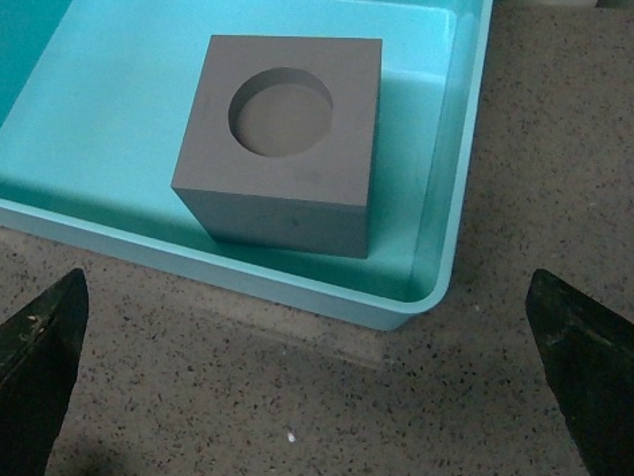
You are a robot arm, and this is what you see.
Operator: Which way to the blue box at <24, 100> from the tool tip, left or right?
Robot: Going by the photo, left.
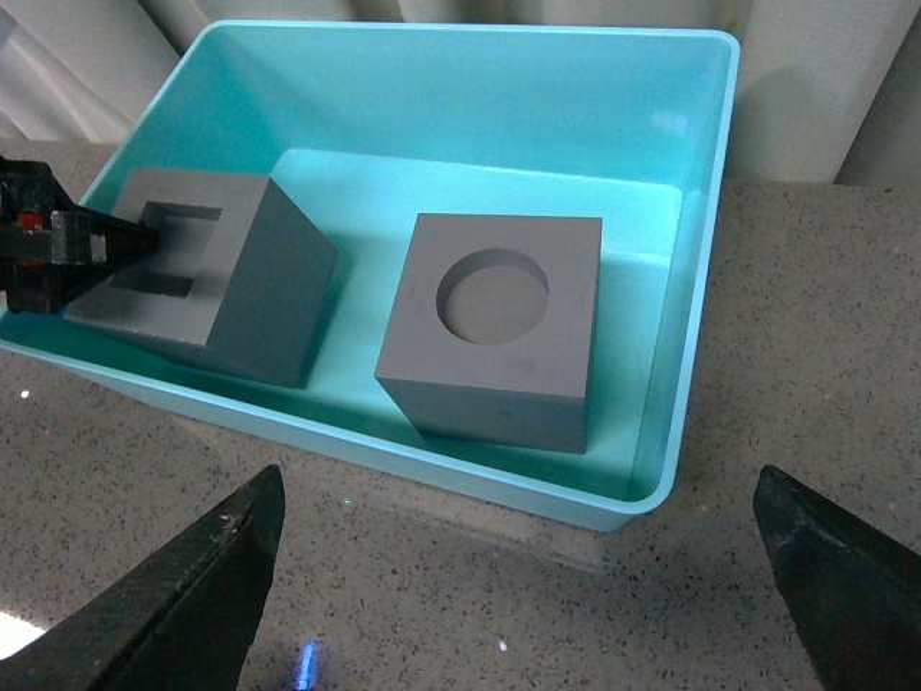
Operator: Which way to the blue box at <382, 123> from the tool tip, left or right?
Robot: Going by the photo, left.
